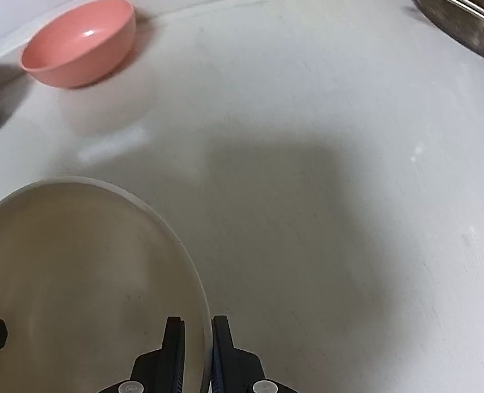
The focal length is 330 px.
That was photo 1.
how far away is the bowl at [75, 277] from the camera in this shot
14.4 cm
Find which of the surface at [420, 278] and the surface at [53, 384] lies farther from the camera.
The surface at [420, 278]
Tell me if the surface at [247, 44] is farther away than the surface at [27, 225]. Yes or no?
Yes
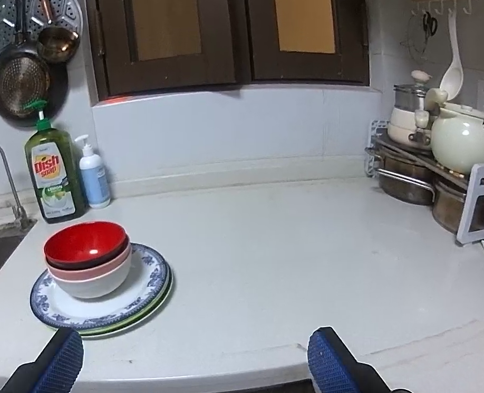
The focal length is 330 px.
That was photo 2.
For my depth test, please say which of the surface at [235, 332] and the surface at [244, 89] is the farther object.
The surface at [244, 89]
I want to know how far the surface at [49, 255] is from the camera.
37.4 cm
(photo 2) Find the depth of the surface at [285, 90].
77.3 cm
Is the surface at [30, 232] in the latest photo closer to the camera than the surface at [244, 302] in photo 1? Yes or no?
No
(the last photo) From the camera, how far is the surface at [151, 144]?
76.9 cm
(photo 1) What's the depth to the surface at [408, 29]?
31.4 cm
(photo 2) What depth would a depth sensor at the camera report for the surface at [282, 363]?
32.5 cm
